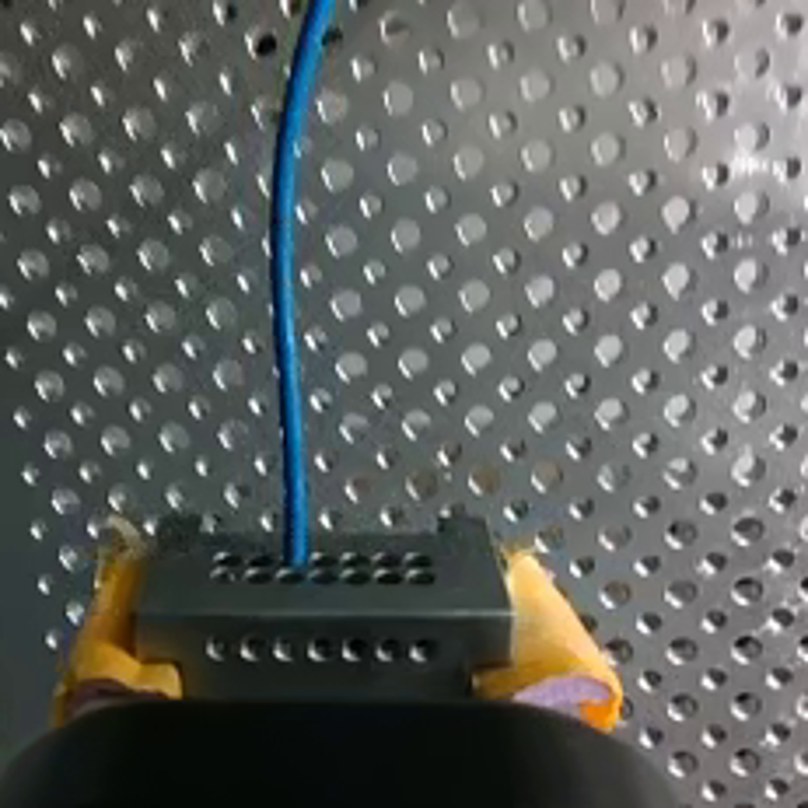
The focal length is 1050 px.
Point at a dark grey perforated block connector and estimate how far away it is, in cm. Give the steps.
Location: (376, 624)
Endpoints: (138, 608), (508, 608)
Apparent span = 508 - 138 = 370 px
Actual span ≈ 4.0 cm
Distance = focal length * actual span / apparent span = 1050 * 4.0 / 370 = 11.4 cm
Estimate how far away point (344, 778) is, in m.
0.079
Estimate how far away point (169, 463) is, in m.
0.349
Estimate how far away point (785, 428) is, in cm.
32.7
